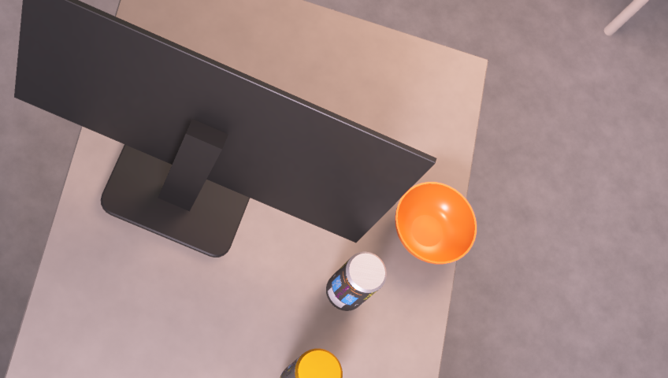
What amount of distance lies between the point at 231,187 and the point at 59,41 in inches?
14.80

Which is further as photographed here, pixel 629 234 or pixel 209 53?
pixel 629 234

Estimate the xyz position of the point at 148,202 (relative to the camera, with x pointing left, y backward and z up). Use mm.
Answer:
(295, -1895, -22)

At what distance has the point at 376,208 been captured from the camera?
68.54 inches

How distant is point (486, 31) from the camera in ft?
10.49

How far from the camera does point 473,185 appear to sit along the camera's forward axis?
119.08 inches

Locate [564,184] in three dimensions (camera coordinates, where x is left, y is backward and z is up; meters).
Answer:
(-0.599, -3.102, 0.011)

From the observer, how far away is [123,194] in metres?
1.89

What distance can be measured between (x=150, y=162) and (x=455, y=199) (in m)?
0.52

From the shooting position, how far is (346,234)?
185.9cm

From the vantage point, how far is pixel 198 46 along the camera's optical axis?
2.03 metres

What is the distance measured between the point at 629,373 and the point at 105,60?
6.003 feet

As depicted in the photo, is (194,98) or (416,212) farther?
(416,212)

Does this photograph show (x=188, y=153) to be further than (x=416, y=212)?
No

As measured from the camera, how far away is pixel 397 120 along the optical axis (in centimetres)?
208.5

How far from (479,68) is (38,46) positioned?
0.86 meters

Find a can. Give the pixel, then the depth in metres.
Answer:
(356,281), 1.827 metres

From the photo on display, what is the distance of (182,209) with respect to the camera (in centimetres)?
190.7
